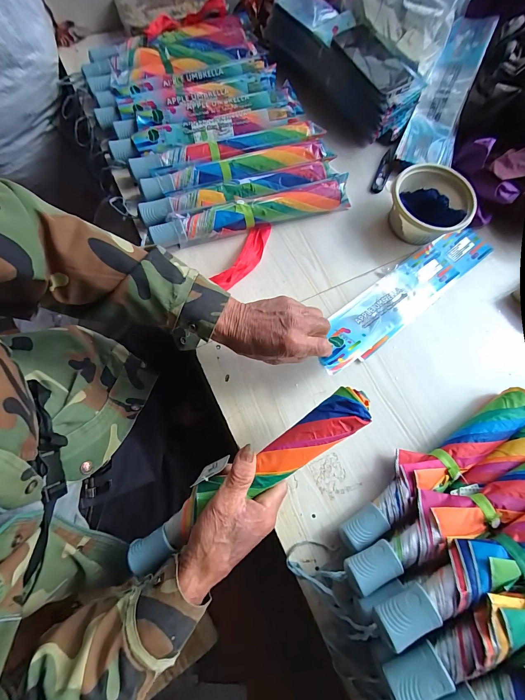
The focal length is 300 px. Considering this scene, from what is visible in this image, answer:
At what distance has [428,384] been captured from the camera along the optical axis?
0.478 metres

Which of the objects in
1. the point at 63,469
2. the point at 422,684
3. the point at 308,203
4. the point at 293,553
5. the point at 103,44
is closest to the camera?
the point at 422,684

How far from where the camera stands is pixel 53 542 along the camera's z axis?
1.113 feet

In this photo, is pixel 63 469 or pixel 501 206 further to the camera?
pixel 501 206

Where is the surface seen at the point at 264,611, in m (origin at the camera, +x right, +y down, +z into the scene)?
(0.008, 0.904, 1.021)

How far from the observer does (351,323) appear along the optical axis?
456 millimetres

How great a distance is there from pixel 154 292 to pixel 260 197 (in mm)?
284

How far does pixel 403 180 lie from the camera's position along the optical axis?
52.1cm

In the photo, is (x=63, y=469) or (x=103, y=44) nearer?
(x=63, y=469)

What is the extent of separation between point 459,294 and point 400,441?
276 mm

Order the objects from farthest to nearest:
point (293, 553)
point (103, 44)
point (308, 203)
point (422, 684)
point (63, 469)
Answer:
point (103, 44) → point (308, 203) → point (293, 553) → point (63, 469) → point (422, 684)

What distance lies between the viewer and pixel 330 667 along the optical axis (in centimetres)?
91.5

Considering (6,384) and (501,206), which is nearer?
(6,384)

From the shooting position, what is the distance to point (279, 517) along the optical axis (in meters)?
0.402

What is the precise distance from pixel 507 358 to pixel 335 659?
0.499m

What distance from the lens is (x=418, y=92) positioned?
1.841 ft

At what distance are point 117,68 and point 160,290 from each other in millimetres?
541

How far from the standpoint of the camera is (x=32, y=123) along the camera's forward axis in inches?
24.44

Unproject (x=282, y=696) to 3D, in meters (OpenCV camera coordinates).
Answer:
(0.064, 1.079, 0.920)

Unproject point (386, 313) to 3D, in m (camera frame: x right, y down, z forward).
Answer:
(0.200, -0.059, 0.477)

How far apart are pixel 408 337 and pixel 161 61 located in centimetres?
70.4

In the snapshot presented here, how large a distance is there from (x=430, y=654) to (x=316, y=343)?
32.8cm

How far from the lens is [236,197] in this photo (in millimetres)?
504
